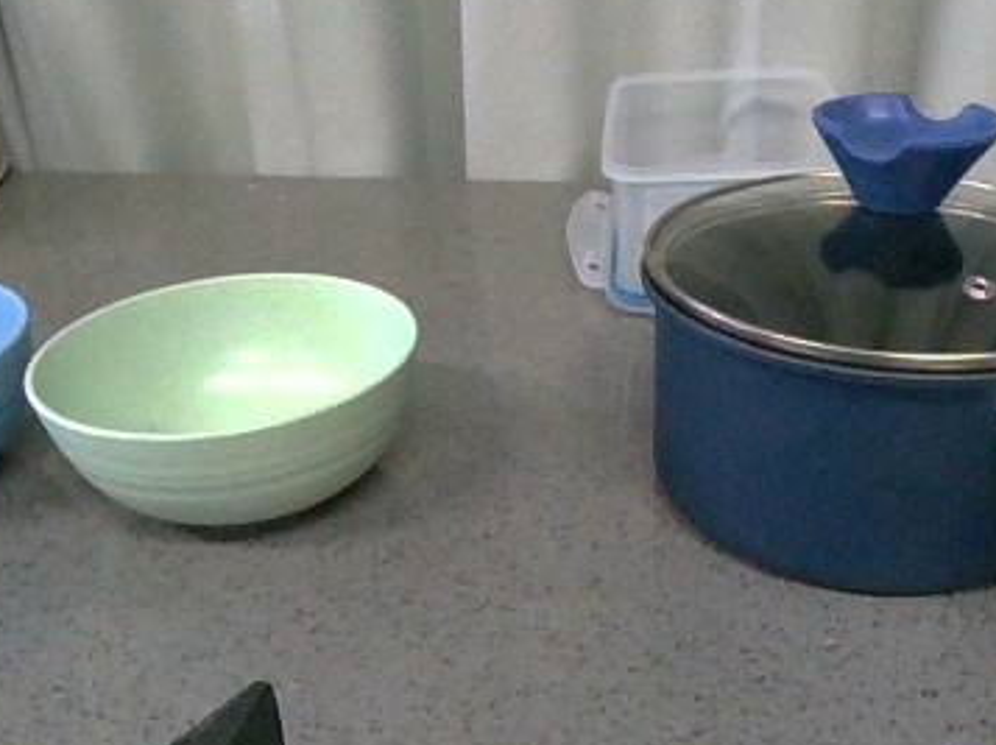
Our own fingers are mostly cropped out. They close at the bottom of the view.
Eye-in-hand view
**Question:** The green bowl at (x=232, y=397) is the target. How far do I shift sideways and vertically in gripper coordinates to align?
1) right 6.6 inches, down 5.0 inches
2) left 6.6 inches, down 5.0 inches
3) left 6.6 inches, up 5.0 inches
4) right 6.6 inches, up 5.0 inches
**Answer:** 2)

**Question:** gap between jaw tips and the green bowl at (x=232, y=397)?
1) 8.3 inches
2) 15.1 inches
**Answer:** 2)

